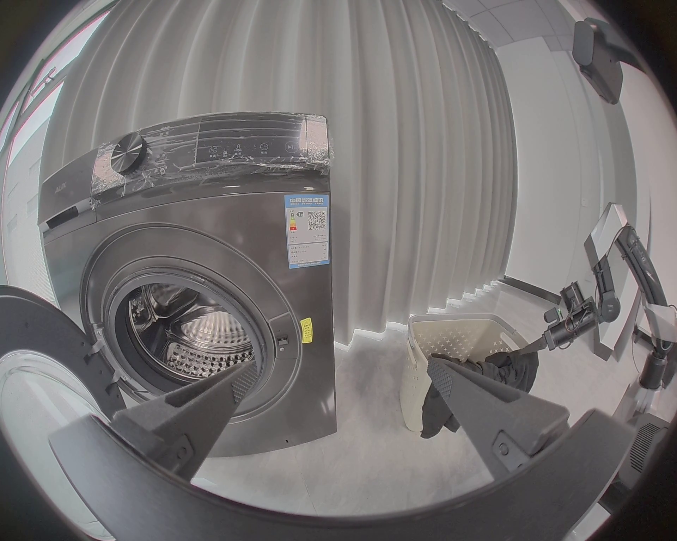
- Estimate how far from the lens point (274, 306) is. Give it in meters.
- It's 0.291 m away.
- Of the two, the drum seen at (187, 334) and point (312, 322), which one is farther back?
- The drum seen at (187, 334) is the more distant one.
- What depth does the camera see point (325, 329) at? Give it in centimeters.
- 33.4 cm, roughly.
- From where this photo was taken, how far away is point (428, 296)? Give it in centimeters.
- It's about 109.6 cm away.
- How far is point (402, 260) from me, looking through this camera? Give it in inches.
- Looks like 37.4 in.
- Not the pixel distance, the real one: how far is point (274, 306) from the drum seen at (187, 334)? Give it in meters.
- roughly 0.450 m
